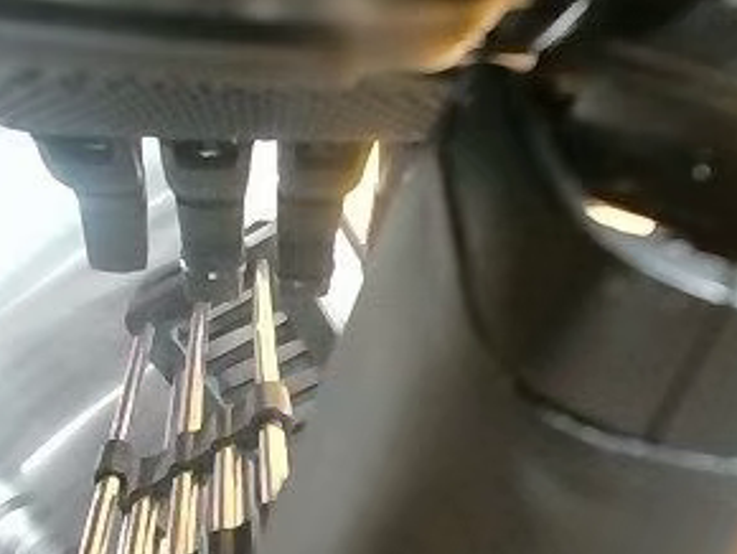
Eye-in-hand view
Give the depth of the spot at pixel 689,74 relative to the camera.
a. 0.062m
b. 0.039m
a
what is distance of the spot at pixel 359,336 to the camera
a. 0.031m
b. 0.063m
b
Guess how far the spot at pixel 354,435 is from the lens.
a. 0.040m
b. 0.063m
b
